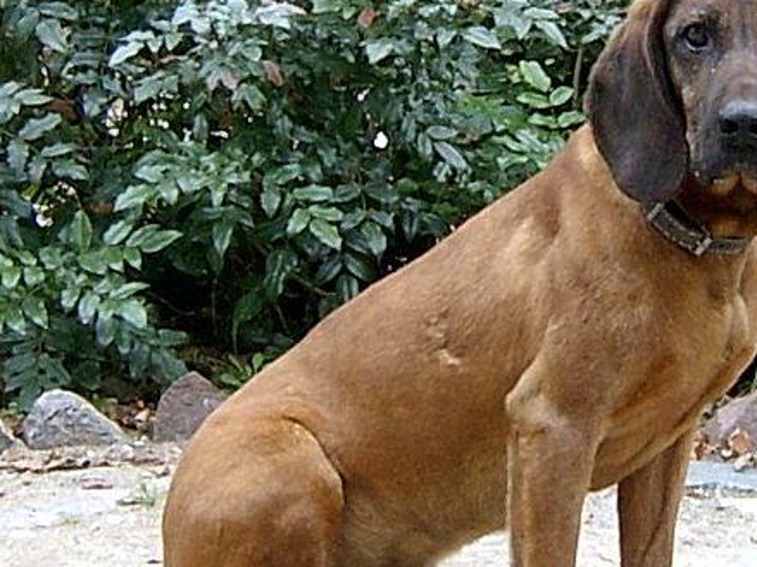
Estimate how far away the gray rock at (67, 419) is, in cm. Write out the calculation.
Edge pixels: (22, 436), (122, 429)
Real size ≈ 37.2 cm
Apparent size = √((122 − 22)² + (436 − 429)²) = 100 px
Focal length ≈ 1940 px
Distance = focal length × real size / apparent size = 1940 × 37.2 / 100 = 721.7 cm
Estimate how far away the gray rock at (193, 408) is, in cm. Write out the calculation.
Edge pixels: (208, 379), (153, 440)
Real size ≈ 31.1 cm
Apparent size = √((208 − 153)² + (440 − 379)²) = 82 px
Distance = focal length × real size / apparent size = 1940 × 31.1 / 82 = 735.8 cm
